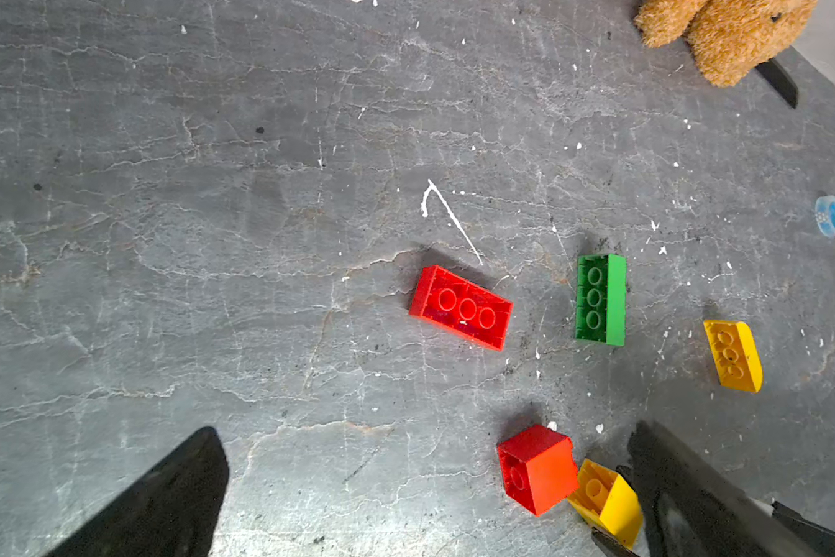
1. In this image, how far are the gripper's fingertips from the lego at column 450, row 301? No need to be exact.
About 17 centimeters straight-line.
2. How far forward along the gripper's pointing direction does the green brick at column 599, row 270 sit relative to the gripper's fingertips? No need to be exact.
Close to 21 centimeters.
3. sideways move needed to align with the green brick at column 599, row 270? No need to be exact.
From here, 13 centimeters right.
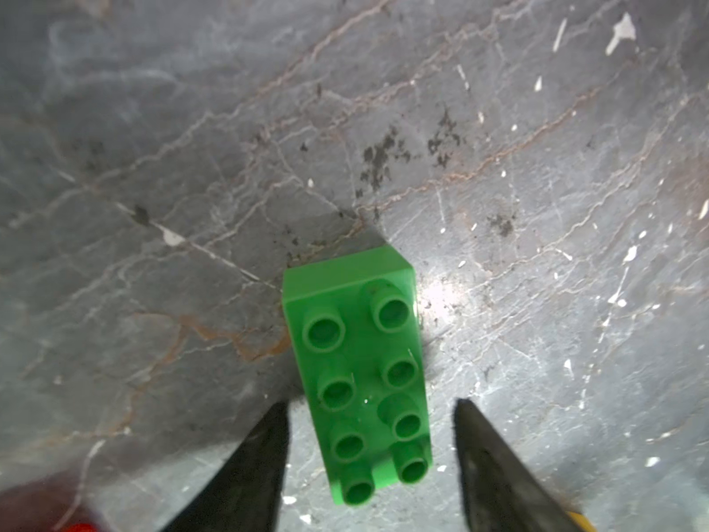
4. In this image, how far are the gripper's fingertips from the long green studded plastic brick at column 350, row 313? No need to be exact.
About 5 centimeters straight-line.
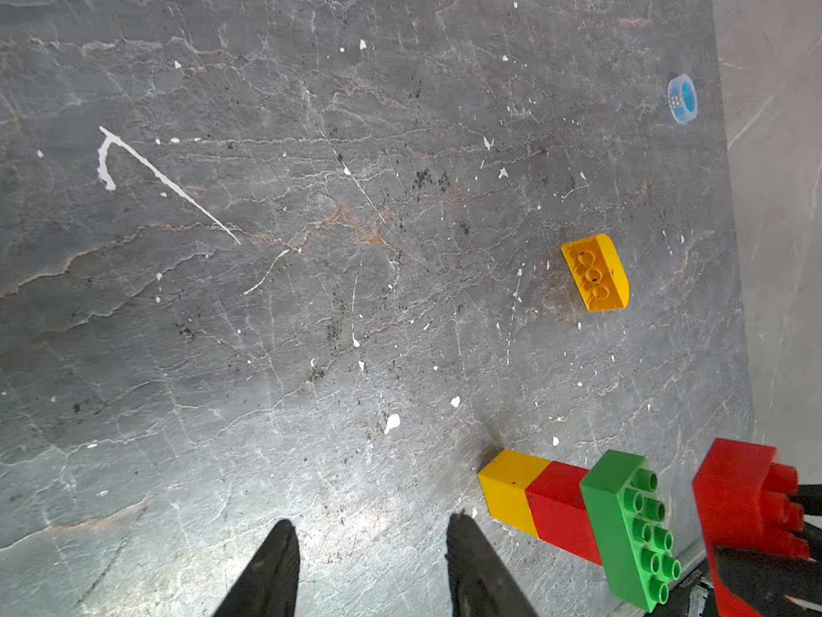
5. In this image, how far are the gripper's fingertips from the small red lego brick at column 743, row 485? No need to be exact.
About 14 centimeters straight-line.
